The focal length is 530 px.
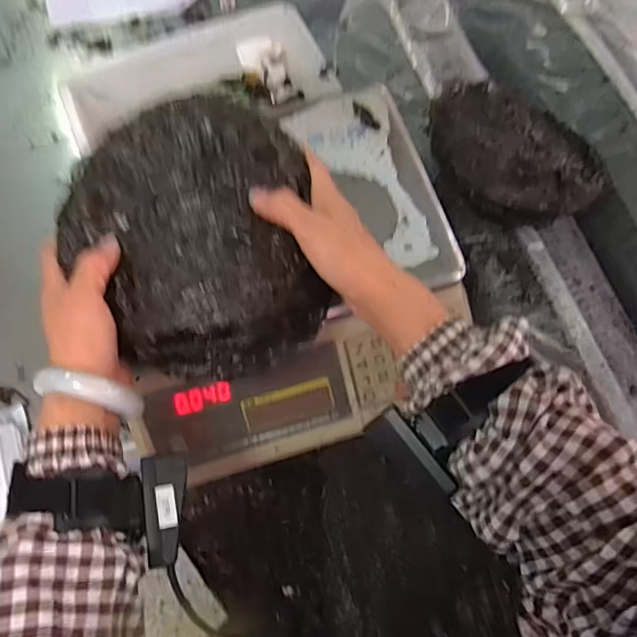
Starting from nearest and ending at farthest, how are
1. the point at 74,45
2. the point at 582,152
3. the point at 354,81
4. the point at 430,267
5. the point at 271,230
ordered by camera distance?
the point at 271,230 < the point at 430,267 < the point at 582,152 < the point at 354,81 < the point at 74,45

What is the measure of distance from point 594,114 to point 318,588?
0.670 m

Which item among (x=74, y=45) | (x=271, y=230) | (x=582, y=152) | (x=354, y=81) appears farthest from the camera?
(x=74, y=45)

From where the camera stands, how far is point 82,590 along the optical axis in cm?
28.5

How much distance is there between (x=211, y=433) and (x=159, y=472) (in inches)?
5.62

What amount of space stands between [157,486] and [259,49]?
0.706 m

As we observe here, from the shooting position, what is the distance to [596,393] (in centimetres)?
55.7

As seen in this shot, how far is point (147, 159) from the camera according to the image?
0.410 meters

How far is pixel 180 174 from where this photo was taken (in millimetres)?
399

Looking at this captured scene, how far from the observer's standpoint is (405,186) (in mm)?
504

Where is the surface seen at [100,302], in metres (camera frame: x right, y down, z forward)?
(-0.146, -0.011, 0.358)

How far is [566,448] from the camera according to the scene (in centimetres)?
28.9

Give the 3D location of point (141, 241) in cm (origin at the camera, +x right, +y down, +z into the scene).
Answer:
(-12.9, -5.6, 38.8)

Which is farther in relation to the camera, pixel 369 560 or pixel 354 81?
pixel 354 81

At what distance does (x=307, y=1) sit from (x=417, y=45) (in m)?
0.457

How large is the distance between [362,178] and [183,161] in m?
0.177

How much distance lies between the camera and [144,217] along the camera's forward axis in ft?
1.289

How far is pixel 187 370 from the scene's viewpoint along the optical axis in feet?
1.295

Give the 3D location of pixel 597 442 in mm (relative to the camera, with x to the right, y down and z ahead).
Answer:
(151, 67, 288)

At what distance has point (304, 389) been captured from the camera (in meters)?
0.495

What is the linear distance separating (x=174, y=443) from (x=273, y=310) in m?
0.203

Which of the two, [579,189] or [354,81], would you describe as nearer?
[579,189]
